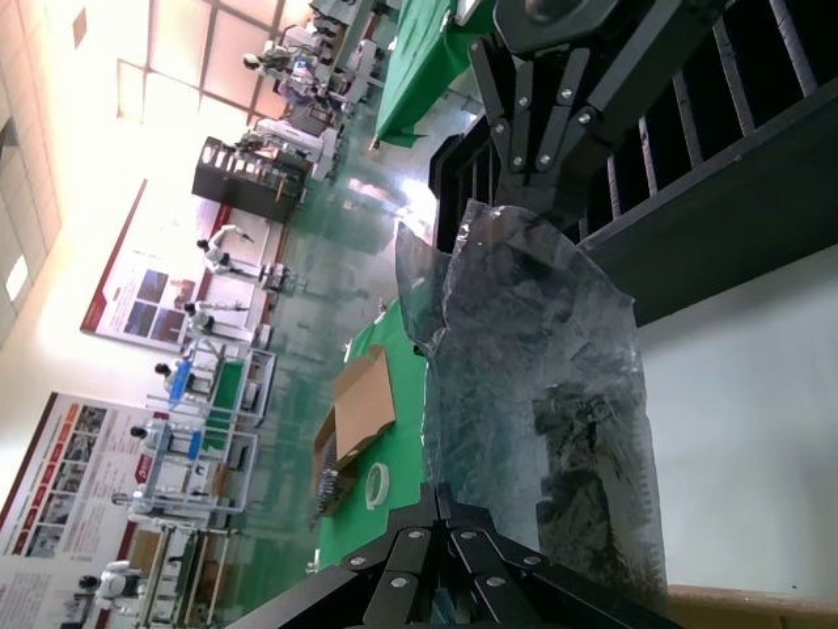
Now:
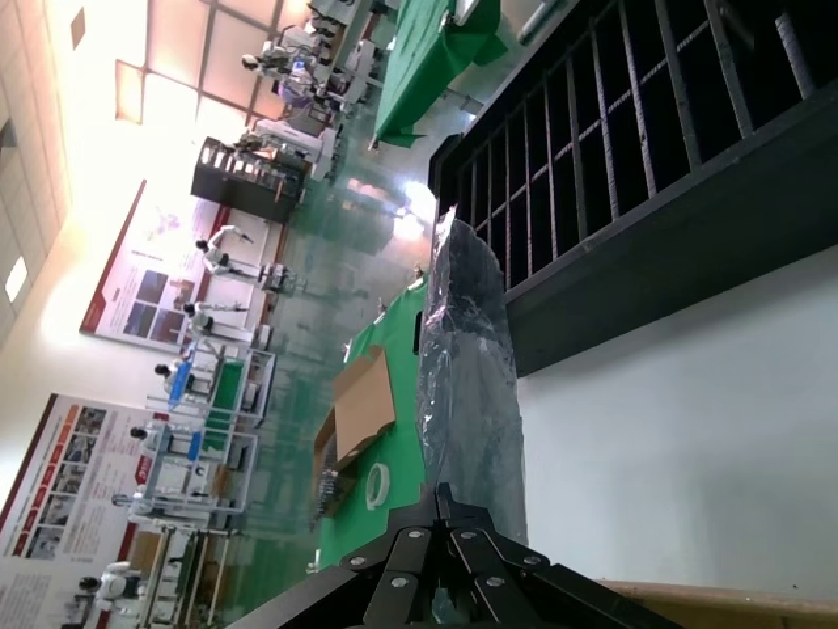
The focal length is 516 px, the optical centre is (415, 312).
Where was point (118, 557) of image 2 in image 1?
[118, 556]
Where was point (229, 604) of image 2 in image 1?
[229, 604]
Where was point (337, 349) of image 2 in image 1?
[337, 348]
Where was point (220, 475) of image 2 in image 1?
[220, 474]
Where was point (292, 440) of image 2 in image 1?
[292, 440]
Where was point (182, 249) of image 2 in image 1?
[183, 248]
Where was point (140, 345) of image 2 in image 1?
[141, 344]
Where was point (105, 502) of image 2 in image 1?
[105, 501]
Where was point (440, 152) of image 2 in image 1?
[441, 152]
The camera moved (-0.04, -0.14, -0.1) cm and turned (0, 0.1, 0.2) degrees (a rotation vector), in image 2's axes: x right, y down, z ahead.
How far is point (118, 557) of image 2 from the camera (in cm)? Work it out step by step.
Match in image 1: (118, 556)
Lens distortion: small
Without the rotation = (118, 556) rotated by (0, -0.1, -0.2) degrees = (118, 557)
Shift in x = 118 − 118 = 0 px, too small to triangulate
Depth ≈ 610.8 cm
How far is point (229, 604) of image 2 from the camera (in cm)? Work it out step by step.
Match in image 1: (229, 604)
Lens distortion: small
Without the rotation = (229, 604) rotated by (0, -0.1, -0.2) degrees = (229, 605)
Shift in y = 605 − 604 = 1 px, too small to triangulate
Depth ≈ 521.6 cm
